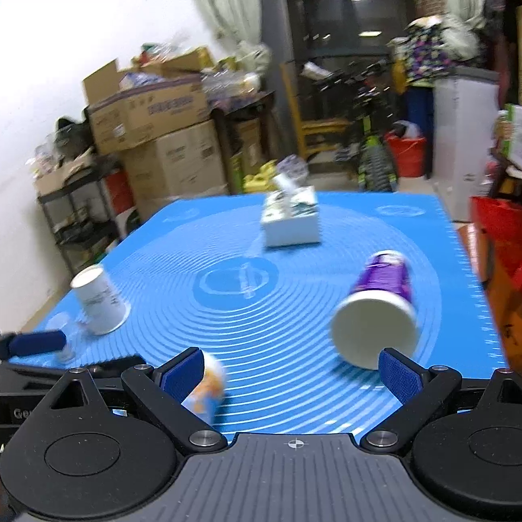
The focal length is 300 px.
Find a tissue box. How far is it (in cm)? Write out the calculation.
Pixel: (297, 229)
Edge pixels: (261, 219), (318, 214)
Size in the image = √((318 − 261)² + (219 − 214)²) = 57 px
True size ≈ 9.0 cm
Distance from the camera = focal length × true size ÷ size in the image = 300 × 9.0 ÷ 57 = 47.4 cm
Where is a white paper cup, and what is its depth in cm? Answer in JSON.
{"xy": [106, 310], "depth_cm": 34.8}
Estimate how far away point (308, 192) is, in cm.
52.5
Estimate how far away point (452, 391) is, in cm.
7.7
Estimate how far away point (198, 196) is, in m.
1.247
